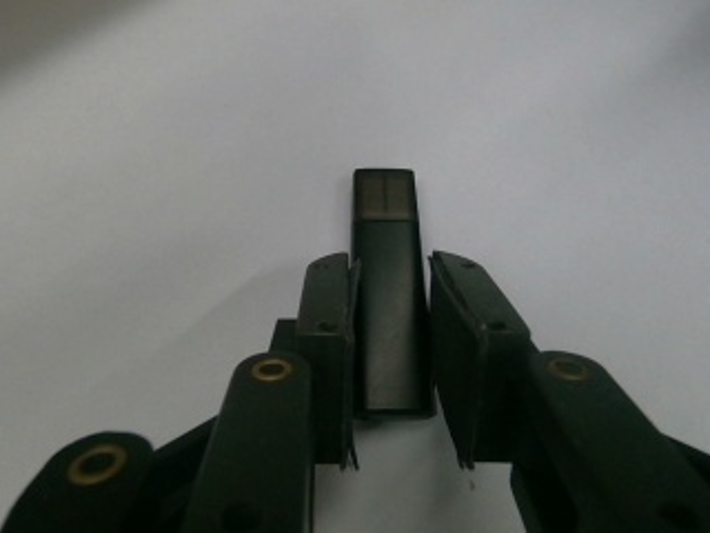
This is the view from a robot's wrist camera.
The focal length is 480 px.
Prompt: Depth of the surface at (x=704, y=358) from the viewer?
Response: It's about 0.115 m away.

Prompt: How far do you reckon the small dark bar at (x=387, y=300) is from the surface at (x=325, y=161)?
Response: Somewhere around 0.053 m.

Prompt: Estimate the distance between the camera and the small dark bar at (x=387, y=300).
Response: Somewhere near 0.095 m.

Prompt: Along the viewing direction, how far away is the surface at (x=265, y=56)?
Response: It's roughly 0.146 m from the lens.

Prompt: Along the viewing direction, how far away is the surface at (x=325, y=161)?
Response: About 0.131 m.

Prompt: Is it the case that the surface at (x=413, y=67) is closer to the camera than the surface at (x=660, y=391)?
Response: no

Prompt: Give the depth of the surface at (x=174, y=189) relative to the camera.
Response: 0.124 m.

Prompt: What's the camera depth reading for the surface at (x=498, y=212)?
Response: Roughly 0.128 m from the viewpoint.

